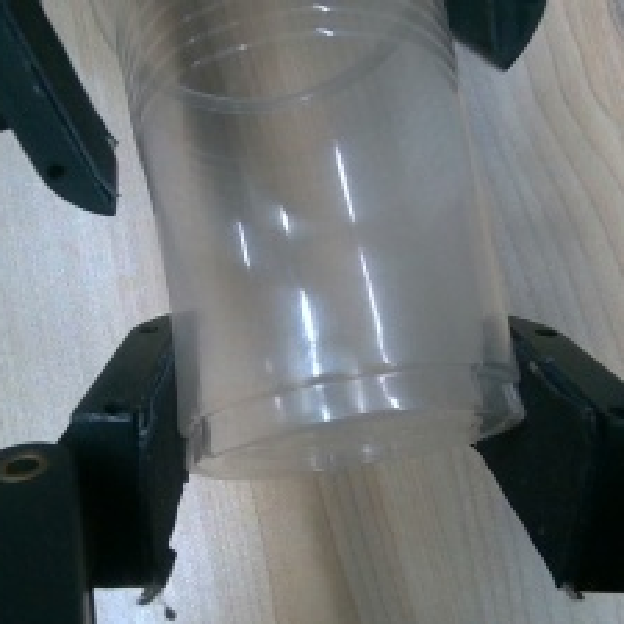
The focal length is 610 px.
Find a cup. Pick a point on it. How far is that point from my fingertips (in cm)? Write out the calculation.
Where the fingertips would meet: at (326, 367), depth ≈ 11.2 cm
Cup: at (323, 237), depth ≈ 7.6 cm
Ahead = object depth − fingertip depth = 7.6 − 11.2 = -3.6 cm
Right of the fingertips ≈ -0.3 cm
Down from the fingertips ≈ -1.9 cm
Distance = √(ahead² + right² + down²) = √((-3.6)² + (-0.3)² + (-1.9)²) = 4.1 cm
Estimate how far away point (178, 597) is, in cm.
17.4
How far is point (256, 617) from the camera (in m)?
0.173
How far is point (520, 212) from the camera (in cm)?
19.2
